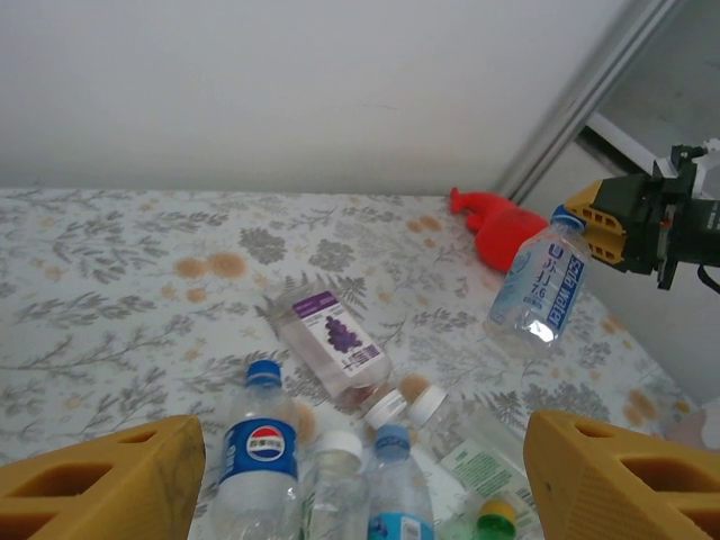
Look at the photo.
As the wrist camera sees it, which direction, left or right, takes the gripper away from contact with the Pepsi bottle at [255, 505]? Right.
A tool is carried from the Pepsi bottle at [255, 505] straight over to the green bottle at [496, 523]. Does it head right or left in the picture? Right.
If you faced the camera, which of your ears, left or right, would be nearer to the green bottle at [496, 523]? Left.
